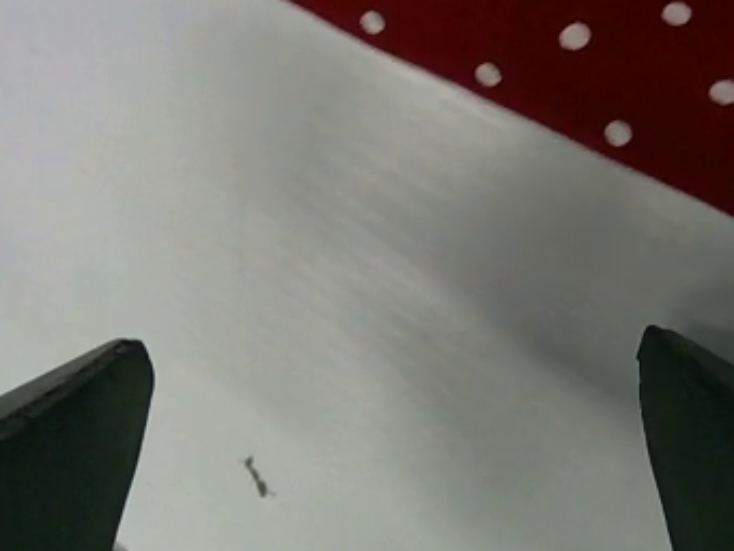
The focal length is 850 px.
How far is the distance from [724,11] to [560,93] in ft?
0.10

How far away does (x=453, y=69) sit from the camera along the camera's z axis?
6.08 inches

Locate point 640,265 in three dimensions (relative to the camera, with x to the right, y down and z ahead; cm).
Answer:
(4.8, -0.2, 14.7)

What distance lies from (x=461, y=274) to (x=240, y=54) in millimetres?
68

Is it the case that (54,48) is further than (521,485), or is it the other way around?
(54,48)

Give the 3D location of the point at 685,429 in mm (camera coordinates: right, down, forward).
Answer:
(46, 22, 121)

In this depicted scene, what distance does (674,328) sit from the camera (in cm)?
14.8

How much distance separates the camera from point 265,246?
202 millimetres

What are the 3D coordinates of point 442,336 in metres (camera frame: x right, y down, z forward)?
(0.016, 0.013, 0.180)

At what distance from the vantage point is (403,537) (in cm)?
20.9

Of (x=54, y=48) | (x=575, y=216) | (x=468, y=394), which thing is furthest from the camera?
(x=54, y=48)

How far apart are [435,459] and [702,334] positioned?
0.236ft

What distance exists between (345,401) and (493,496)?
41 millimetres

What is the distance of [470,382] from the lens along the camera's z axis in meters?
0.18

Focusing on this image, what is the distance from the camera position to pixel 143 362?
150mm

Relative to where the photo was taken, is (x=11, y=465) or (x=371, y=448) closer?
(x=11, y=465)

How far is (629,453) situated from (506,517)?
3.7cm

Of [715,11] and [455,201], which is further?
[455,201]

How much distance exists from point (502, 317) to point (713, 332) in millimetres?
41

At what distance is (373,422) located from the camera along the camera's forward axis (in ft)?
0.66

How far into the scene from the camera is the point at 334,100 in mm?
175

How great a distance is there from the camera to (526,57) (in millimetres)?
145

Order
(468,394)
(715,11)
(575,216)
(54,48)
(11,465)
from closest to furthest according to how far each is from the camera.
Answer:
(11,465), (715,11), (575,216), (468,394), (54,48)
